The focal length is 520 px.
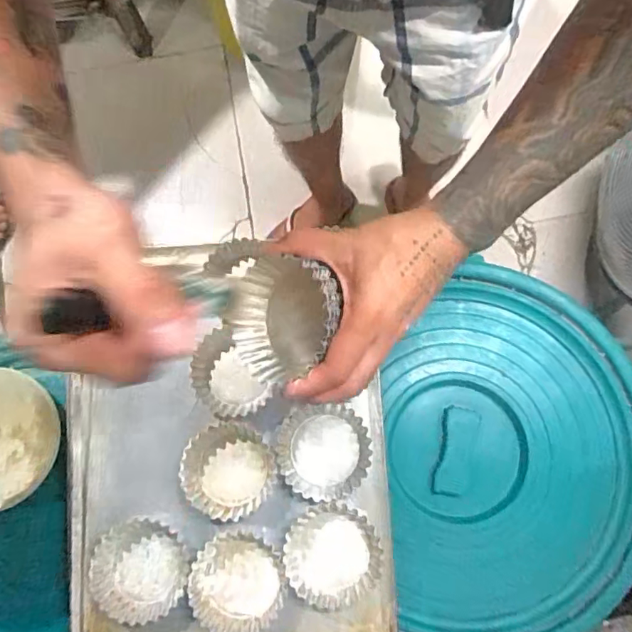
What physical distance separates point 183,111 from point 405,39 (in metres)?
1.00

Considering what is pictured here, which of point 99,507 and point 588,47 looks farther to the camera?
point 99,507

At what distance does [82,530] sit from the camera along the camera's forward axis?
557mm

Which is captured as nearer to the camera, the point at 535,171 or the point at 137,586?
the point at 535,171

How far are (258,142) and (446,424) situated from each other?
85.8cm

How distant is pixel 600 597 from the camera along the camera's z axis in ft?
1.78

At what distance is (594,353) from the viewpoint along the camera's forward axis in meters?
0.59

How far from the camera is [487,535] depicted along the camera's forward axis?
1.884 ft

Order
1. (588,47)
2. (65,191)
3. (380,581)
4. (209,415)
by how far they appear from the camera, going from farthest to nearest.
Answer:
1. (209,415)
2. (380,581)
3. (588,47)
4. (65,191)

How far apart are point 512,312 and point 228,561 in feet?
1.38

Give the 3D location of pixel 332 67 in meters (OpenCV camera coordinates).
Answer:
(0.023, -0.342, 0.718)

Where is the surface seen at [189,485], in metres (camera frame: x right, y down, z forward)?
(-0.135, 0.181, 0.558)

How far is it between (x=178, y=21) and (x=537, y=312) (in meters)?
1.27

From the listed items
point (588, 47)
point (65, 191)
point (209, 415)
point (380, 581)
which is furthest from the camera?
point (209, 415)

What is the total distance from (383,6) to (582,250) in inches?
31.26

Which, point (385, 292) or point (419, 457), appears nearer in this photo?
point (385, 292)

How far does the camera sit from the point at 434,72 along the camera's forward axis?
24.03 inches

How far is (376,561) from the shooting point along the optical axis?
523 millimetres

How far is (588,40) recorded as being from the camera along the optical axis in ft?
0.97

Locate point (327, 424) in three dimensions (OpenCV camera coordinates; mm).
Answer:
(12, 122, 584)

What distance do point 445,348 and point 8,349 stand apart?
52.9cm

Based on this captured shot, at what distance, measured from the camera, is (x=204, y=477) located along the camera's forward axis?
571 mm

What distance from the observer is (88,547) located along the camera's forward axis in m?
0.55
